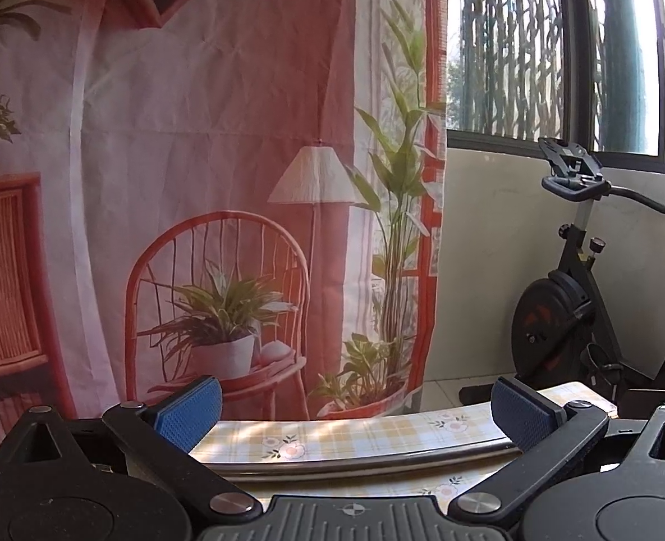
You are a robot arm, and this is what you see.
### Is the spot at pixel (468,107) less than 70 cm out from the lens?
No.

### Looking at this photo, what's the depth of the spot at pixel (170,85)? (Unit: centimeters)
62.0 cm.

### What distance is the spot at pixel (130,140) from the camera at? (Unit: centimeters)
59.9 cm.

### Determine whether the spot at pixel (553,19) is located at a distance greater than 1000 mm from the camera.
Yes.

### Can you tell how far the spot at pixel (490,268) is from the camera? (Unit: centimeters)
163.7 cm.

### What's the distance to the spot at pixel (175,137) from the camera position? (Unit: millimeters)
650 mm.

